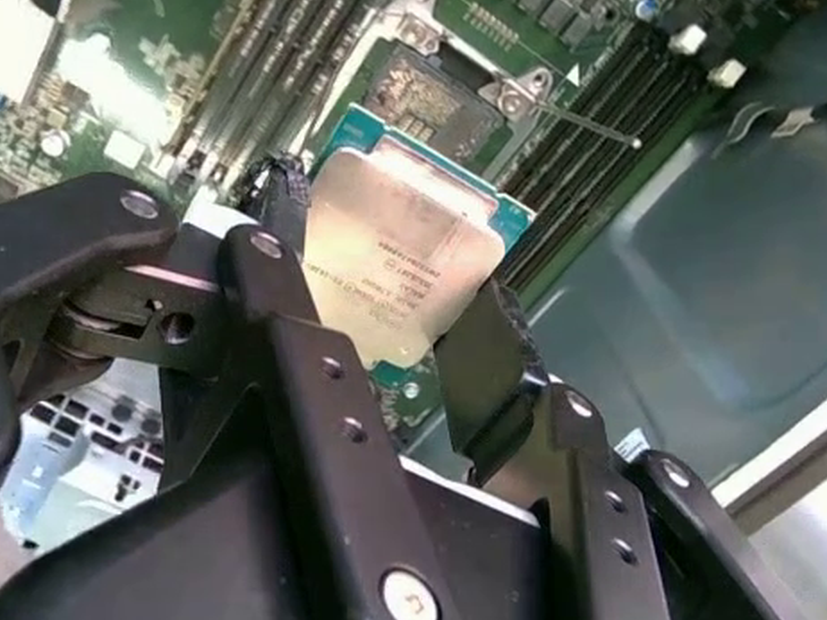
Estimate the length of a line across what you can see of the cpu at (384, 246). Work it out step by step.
True span ≈ 4.2 cm
Edges: (310, 200), (469, 300)
Apparent span = √((469 − 310)² + (300 − 200)²) = 188 px
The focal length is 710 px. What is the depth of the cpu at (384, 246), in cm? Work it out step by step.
Distance from the camera = focal length × true span ÷ apparent span = 710 × 4.2 ÷ 188 = 15.9 cm
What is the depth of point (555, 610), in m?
0.080
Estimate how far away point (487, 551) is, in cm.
8.5
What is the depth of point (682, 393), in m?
0.218
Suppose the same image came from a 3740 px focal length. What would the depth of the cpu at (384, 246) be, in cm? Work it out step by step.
Distance from the camera = focal length × true span ÷ apparent span = 3740 × 4.2 ÷ 188 = 83.6 cm
